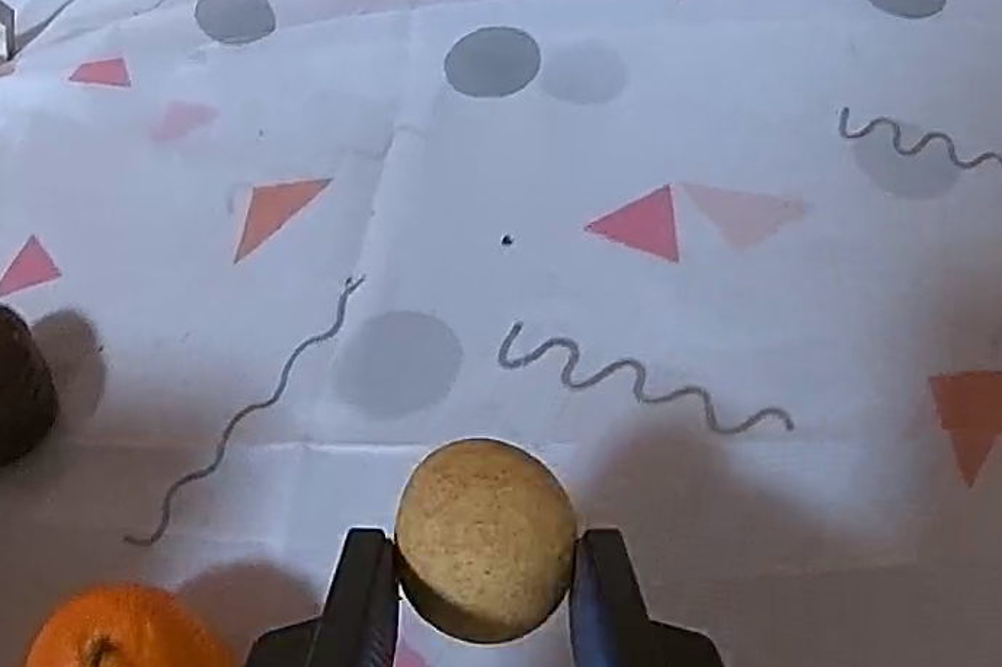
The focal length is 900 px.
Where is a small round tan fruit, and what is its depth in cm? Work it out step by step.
Pixel: (480, 518)
Edges: (473, 640), (494, 441)
Size in pixels = √((494 - 473)² + (640 - 441)²) = 200 px
Real size ≈ 2.7 cm
Depth = focal length × real size / size in pixels = 900 × 2.7 / 200 = 12.2 cm
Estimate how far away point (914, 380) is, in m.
0.180
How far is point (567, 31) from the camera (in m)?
0.280
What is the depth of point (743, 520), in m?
0.167
